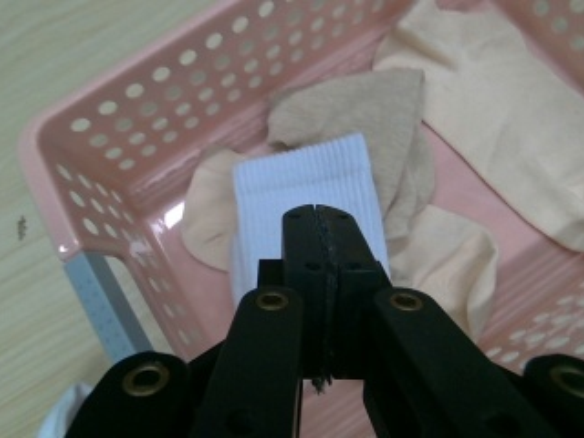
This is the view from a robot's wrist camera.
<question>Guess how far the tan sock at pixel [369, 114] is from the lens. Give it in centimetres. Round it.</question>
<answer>I'd say 22 centimetres.</answer>
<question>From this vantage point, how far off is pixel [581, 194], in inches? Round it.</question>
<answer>The depth is 9 inches.</answer>
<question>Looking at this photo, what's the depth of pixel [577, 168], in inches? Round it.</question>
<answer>It's 9 inches away.</answer>
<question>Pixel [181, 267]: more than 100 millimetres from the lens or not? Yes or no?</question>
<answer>yes</answer>
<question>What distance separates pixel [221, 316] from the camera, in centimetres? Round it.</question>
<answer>Around 23 centimetres.</answer>
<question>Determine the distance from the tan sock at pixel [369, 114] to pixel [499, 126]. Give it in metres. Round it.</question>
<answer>approx 0.09 metres</answer>
